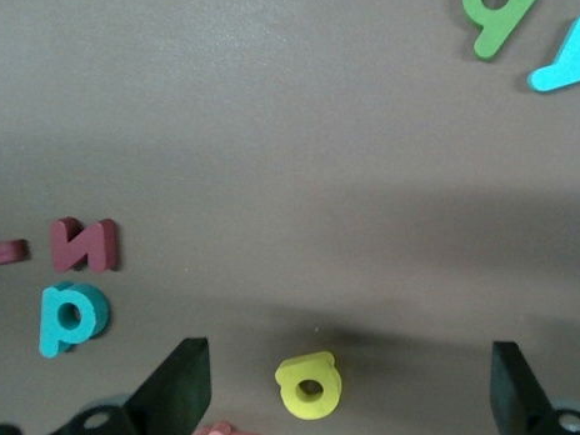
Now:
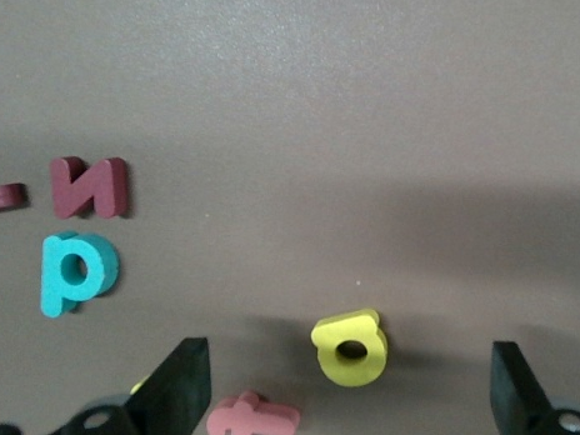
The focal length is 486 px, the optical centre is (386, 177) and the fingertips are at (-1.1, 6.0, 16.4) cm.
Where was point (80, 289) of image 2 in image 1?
[74, 333]
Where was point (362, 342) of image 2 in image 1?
[319, 381]
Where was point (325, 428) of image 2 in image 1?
out of view
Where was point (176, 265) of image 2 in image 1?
[159, 312]
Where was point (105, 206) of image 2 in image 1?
[97, 261]
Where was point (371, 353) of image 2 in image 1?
[327, 390]
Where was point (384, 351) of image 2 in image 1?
[338, 389]
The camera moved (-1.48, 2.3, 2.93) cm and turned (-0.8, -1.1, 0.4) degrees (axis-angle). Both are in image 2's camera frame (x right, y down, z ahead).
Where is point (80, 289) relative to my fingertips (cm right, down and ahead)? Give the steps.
In image 1: (74, 333)
Lens distortion: small
With the camera's turn undone = (74, 333) rotated by (0.8, 1.1, -0.4) degrees = (89, 326)
Parallax in y = 326 - 289 = 37 px
Pixels from centre = 326 - 177 = 149 px
Depth = (focal length * move down - pixels from centre * move ahead) / parallax = (486 * 2.3 - 149 * 2.93) / 37 = (1117.8 - 436.57) / 37 = 681.23 / 37 = 18.4 cm
Right of the camera ~ -11.7 cm
Down from the camera ~ 4.3 cm
From the fingertips = (right, down, depth) - fingertips = (-11.7, 4.3, 18.4) - (-1.1, 6.0, 16.4) = (-10.6, -1.7, 2.0) cm
Between the fingers? no
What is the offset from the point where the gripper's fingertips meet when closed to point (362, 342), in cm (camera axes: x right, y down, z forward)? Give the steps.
In image 1: (319, 381)
Lens distortion: small
With the camera's turn undone = (319, 381) rotated by (0.8, 1.1, -0.4) degrees = (330, 373)
Parallax in x = 330 - 362 = -32 px
Pixels from centre = 330 - 386 = -56 px
Depth = (focal length * move right - pixels from centre * move ahead) / parallax = (486 * (-1.48) - (-56) * 2.93) / (-32) = (-719.28 - (-164.08)) / (-32) = -555.2 / (-32) = 17.4 cm
Right of the camera = (x - centre x) * depth / focal length = (362 - 386) * 17.4 / 486 = -0.9 cm
Down from the camera = (y - centre y) * depth / focal length = (342 - 177) * 17.4 / 486 = 5.9 cm
From the fingertips = (right, down, depth) - fingertips = (-0.9, 5.9, 17.4) - (-1.1, 6.0, 16.4) = (0.2, -0.1, 1.0) cm
Between the fingers? maybe
